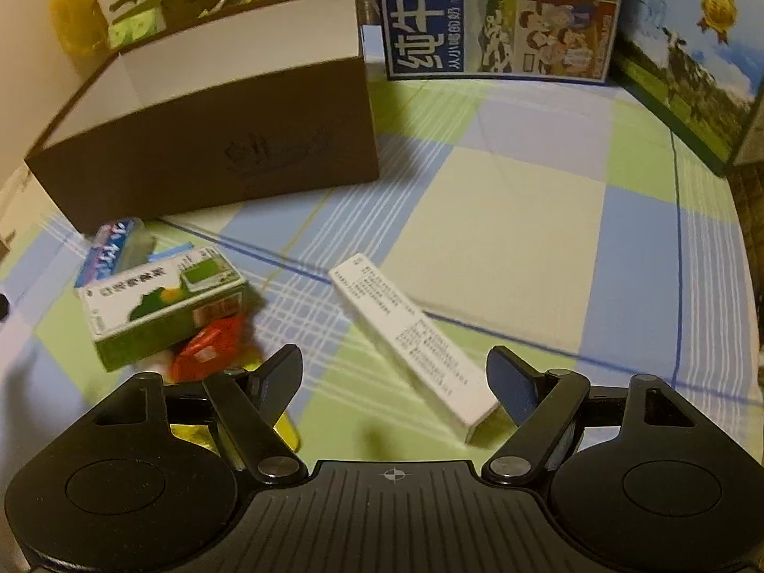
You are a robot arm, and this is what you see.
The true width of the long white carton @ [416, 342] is 2.7 centimeters.
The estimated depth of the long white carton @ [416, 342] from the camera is 20.4 centimeters.
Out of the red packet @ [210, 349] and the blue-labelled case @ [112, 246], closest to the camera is the red packet.
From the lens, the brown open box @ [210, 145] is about 27.9 centimeters away.
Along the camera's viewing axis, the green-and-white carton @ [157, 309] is 21.1 centimeters out.
